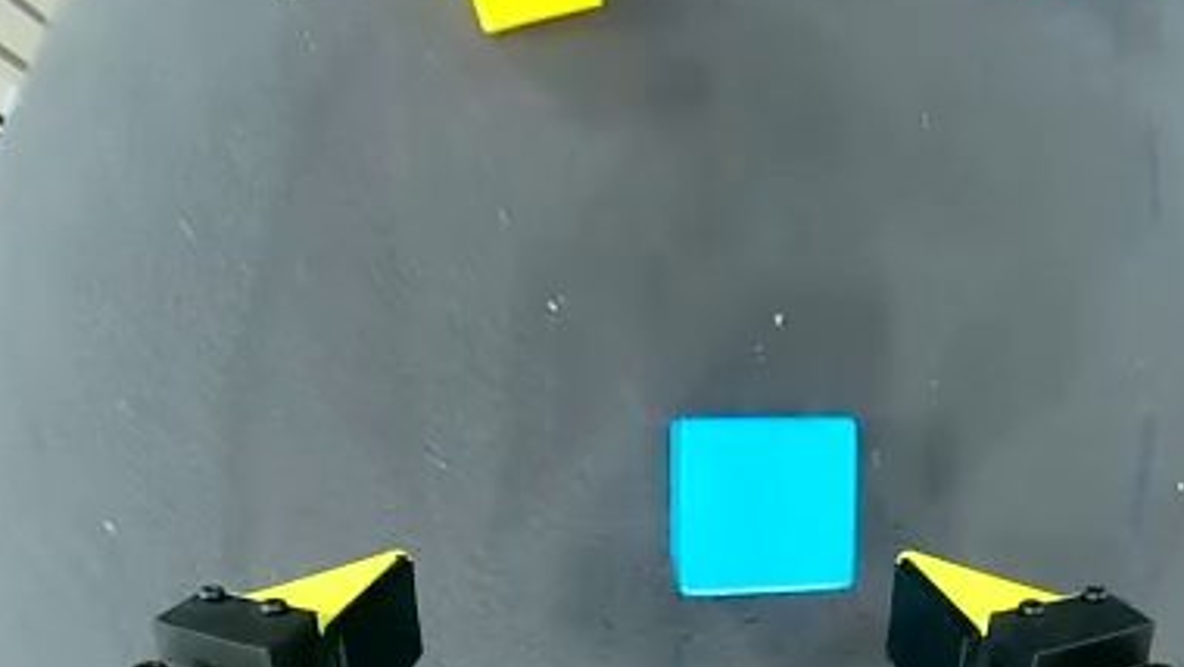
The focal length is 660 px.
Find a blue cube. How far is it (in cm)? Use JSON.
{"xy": [764, 487], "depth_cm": 10.5}
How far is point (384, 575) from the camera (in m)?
0.090
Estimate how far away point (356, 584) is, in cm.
8.4
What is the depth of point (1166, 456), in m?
0.143
